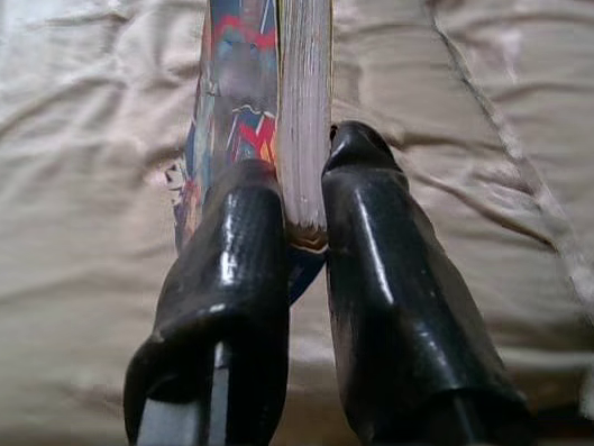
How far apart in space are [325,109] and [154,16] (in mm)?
608

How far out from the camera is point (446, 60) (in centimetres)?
57.2

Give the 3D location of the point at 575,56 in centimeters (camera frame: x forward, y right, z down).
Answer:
(43.0, 26.3, -15.7)

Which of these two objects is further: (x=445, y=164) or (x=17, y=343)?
(x=445, y=164)

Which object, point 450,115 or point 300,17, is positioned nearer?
point 300,17

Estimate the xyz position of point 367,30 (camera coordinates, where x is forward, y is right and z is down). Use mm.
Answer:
(604, 94, -258)

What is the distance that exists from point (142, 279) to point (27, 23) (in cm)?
42.6

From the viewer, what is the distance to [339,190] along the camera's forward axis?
0.074 metres

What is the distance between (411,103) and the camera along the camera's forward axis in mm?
528

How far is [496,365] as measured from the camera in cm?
7.6

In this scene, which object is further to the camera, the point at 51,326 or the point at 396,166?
the point at 51,326

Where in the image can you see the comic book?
[263, 78]

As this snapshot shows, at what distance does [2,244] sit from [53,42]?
0.976 ft

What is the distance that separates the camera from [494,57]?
488mm

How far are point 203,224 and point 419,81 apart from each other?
21.07 inches

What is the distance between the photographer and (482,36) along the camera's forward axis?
508 mm

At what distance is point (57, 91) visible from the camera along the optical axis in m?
0.512

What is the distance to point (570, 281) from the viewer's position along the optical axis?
15.33 inches
